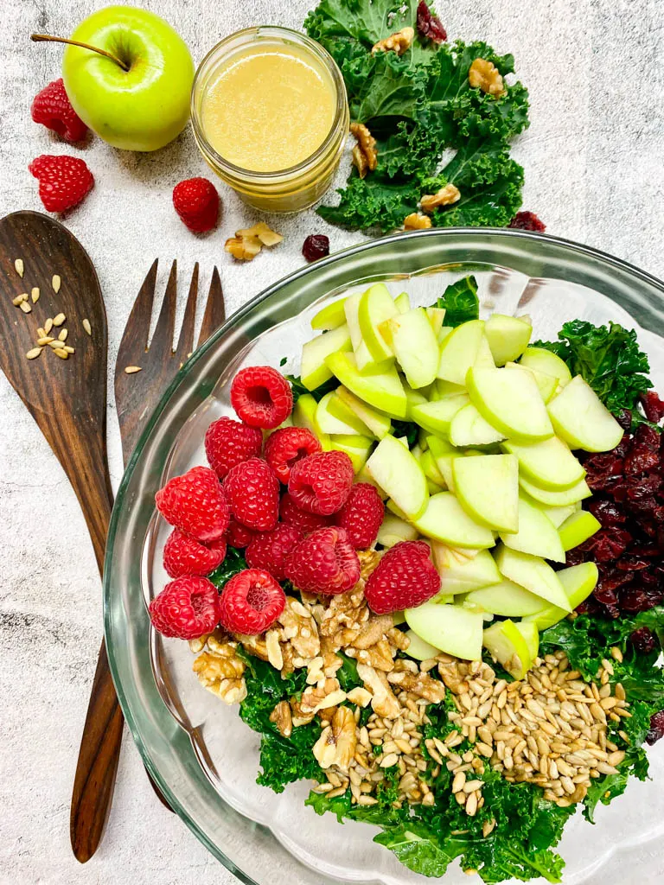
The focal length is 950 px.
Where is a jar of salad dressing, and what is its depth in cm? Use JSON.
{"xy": [271, 117], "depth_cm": 41.2}
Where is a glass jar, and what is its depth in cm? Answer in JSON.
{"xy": [296, 176], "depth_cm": 39.2}
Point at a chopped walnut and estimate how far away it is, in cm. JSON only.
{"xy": [337, 741], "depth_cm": 35.2}
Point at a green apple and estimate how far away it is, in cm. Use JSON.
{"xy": [131, 89], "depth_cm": 39.6}
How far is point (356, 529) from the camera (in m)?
0.349
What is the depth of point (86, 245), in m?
0.431
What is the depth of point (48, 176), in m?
0.419
